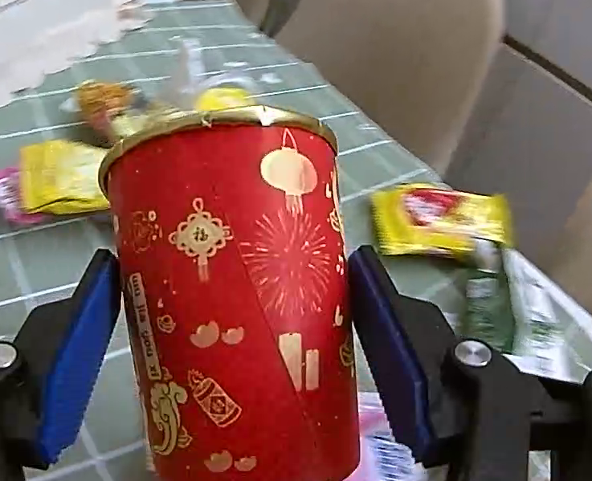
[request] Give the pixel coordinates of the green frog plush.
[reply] not in frame
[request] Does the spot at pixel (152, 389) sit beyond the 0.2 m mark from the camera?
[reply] no
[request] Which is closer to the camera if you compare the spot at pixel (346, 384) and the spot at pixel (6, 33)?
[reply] spot at pixel (346, 384)
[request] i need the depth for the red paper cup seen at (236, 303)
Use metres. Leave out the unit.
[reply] 0.097
